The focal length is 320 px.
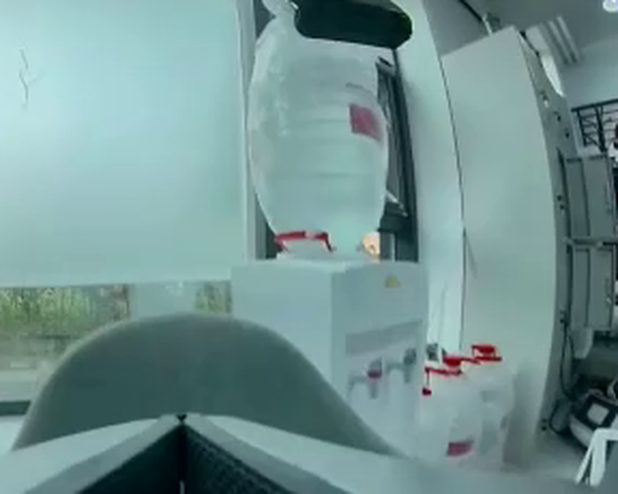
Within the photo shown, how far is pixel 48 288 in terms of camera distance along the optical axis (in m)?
0.72

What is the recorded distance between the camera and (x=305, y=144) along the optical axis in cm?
57.8

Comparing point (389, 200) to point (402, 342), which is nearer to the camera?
point (402, 342)

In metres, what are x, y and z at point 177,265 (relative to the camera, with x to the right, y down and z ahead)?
(-0.422, 0.060, 0.995)

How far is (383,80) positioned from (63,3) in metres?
1.54

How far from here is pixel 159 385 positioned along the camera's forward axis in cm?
24.9

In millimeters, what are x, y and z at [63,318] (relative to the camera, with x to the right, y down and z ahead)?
(-716, 225, 759)

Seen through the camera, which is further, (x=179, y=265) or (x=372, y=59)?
(x=179, y=265)

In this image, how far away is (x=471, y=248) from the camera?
1.57m

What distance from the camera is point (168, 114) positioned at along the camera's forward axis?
0.98 metres

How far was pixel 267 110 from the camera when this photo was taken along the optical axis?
0.59 m

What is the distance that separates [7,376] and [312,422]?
3.142ft

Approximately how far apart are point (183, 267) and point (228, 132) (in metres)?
0.53

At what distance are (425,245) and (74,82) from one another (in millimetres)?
1687

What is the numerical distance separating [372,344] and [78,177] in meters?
0.89

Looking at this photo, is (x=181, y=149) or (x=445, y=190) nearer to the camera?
(x=181, y=149)

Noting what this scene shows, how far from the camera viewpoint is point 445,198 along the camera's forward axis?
64.96 inches

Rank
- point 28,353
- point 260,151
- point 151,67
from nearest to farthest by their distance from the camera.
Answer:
point 260,151 → point 28,353 → point 151,67

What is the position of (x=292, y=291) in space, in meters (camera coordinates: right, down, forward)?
(-0.024, 0.072, 0.539)

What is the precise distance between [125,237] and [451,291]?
1469 mm

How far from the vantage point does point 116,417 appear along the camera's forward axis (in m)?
0.21

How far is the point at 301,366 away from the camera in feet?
1.10

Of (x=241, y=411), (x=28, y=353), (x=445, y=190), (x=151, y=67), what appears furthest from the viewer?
(x=445, y=190)
